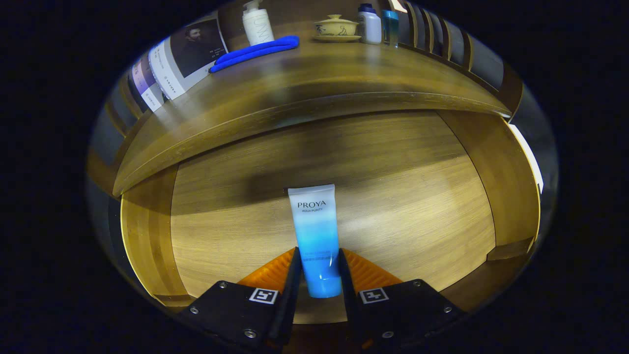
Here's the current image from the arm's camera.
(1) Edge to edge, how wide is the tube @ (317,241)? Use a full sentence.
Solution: The real-world width of the tube @ (317,241) is close to 1.4 in.
